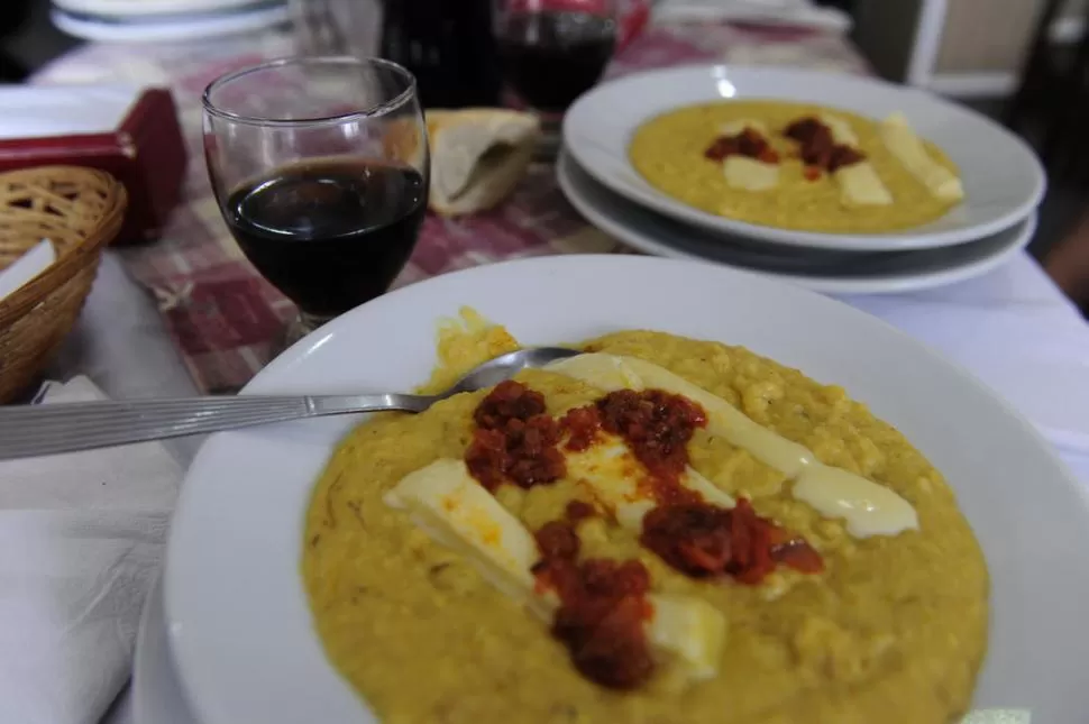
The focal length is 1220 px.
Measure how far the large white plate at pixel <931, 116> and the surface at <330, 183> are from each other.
29.9cm.

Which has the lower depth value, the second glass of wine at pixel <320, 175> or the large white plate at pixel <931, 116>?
The second glass of wine.

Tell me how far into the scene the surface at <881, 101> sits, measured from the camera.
59.2cm.

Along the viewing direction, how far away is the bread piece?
50.8cm.

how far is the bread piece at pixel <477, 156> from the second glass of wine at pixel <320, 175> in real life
10.2cm.

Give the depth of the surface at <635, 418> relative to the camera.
36.3cm.

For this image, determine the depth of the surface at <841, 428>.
37.2cm.

